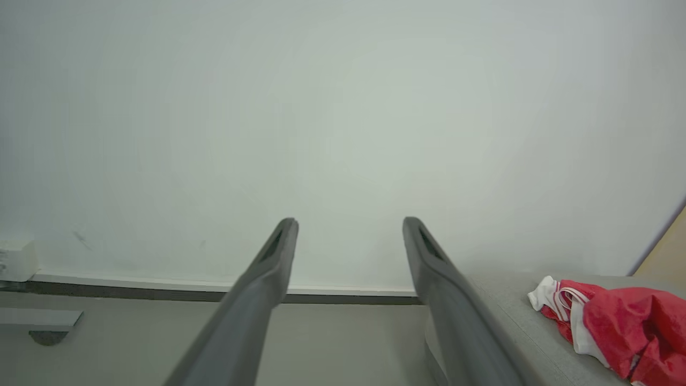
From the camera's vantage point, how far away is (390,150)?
684mm

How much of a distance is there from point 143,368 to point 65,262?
0.330 m

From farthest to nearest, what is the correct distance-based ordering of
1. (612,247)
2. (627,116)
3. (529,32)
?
(612,247)
(627,116)
(529,32)

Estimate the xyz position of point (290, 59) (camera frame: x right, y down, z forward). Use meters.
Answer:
(-0.110, -0.302, 0.538)

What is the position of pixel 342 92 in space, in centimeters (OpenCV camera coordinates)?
(-0.3, -25.6, 59.2)

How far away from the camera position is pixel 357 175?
0.691 m

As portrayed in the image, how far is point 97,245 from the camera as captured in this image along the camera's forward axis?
60.4 cm

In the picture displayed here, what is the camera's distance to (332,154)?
0.649 metres

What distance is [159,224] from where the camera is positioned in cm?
62.1

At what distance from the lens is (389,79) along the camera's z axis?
604mm

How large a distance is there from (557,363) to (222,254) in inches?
29.81

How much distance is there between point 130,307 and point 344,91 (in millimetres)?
771

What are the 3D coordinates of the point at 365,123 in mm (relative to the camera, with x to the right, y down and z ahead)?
(54, -198, 636)

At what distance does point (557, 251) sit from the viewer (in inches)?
41.44

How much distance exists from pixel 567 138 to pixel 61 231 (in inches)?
55.54

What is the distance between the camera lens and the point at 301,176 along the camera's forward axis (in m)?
0.655

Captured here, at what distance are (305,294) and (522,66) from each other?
88.0cm

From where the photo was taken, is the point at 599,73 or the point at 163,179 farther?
the point at 599,73

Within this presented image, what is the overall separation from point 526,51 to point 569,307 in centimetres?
61.6

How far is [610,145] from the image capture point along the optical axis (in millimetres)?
866

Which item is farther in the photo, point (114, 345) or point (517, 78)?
point (517, 78)

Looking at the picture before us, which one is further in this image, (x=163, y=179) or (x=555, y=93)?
(x=555, y=93)

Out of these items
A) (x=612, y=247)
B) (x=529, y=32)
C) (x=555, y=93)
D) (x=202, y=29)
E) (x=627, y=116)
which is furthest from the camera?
(x=612, y=247)
